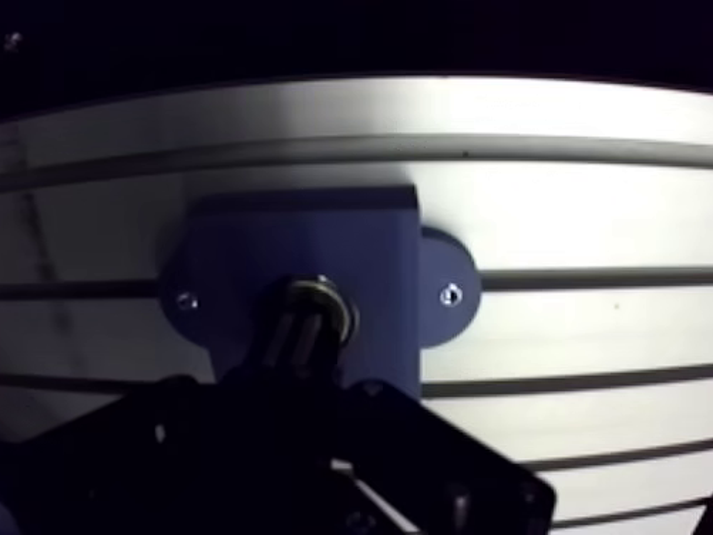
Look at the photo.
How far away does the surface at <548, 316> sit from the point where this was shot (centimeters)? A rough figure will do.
Its depth is about 20 centimeters.
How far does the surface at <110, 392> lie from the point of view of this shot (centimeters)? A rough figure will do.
Close to 23 centimeters.
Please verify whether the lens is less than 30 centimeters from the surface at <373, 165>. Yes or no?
Yes.
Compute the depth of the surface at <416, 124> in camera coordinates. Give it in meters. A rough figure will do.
The depth is 0.17 meters.
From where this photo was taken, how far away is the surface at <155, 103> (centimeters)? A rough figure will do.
18 centimeters or so.
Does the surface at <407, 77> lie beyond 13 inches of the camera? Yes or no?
No.
